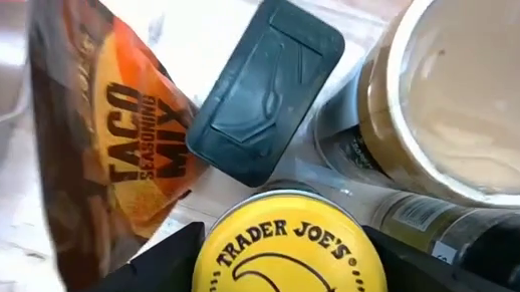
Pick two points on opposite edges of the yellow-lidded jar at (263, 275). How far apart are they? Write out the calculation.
Physical size ≈ 4.4 cm
Edges: (194, 275), (384, 275)
Apparent size = 384 − 194 = 190 px
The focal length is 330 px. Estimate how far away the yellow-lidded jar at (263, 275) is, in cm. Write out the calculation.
Distance = focal length × physical size ÷ apparent size = 330 × 4.4 ÷ 190 = 7.6 cm
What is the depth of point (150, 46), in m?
0.191
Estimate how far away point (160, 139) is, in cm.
13.2
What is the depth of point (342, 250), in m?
0.073
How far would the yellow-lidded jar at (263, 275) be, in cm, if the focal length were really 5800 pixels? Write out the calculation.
Distance = focal length × physical size ÷ apparent size = 5800 × 4.4 ÷ 190 = 134.3 cm
